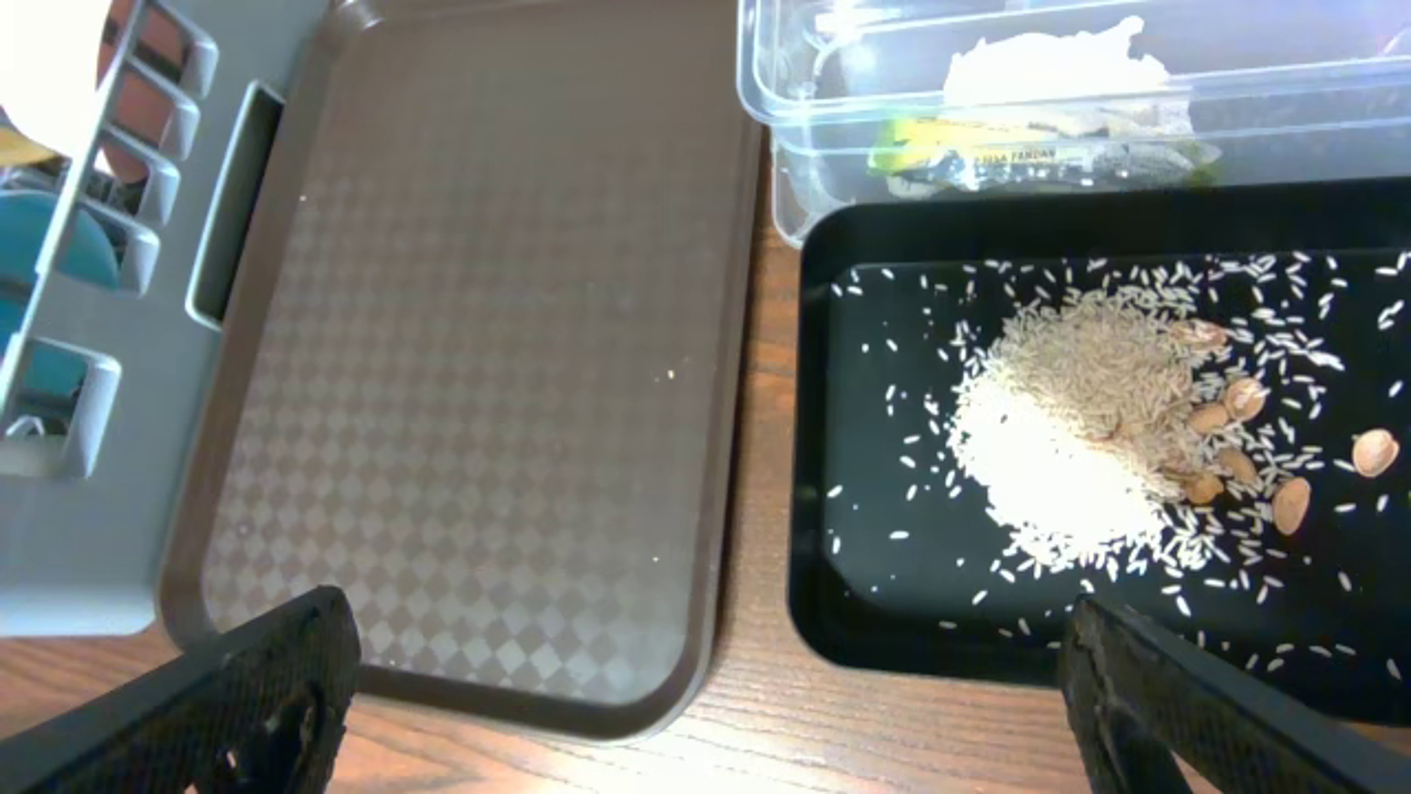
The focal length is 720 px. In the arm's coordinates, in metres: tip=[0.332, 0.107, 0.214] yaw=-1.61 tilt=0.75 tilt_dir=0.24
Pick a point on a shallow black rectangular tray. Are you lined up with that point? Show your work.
Shallow black rectangular tray: pixel (874, 592)
Spot straight below the gripper: (830, 625)
Offset right in the image ≈ 0.019 m
Offset up in the image ≈ 0.013 m
Image right, in the arm's axes = (cos(yaw), sin(yaw)) = (cos(-1.61), sin(-1.61)) = (-0.039, -0.999)
Image up, in the arm's axes = (-sin(yaw), cos(yaw)) = (0.999, -0.039)
Move = offset right · image right + offset up · image up = 0.019 · (-0.039, -0.999) + 0.013 · (0.999, -0.039) = (0.012, -0.019) m
Target = tip + move = (0.332, 0.107) + (0.012, -0.019) = (0.344, 0.088) m
Length of the move = √(0.012² + (-0.019)²) = 0.022 m
Lined up (within 0.02 m)? 0.022 ≥ 0.02, so no
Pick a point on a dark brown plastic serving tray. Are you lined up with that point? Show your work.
Dark brown plastic serving tray: pixel (464, 455)
Spot straight below the gripper: (830, 625)
Offset right in the image ≈ -0.179 m
Offset up in the image ≈ 0.078 m
Image right, in the arm's axes = (cos(yaw), sin(yaw)) = (cos(-1.61), sin(-1.61)) = (-0.039, -0.999)
Image up, in the arm's axes = (-sin(yaw), cos(yaw)) = (0.999, -0.039)
Move = offset right · image right + offset up · image up = -0.179 · (-0.039, -0.999) + 0.078 · (0.999, -0.039) = (0.085, 0.176) m
Target = tip + move = (0.332, 0.107) + (0.085, 0.176) = (0.417, 0.283) m
Length of the move = √(0.085² + 0.176²) = 0.195 m
Lined up (within 0.02 m)? 0.195 ≥ 0.02, so no
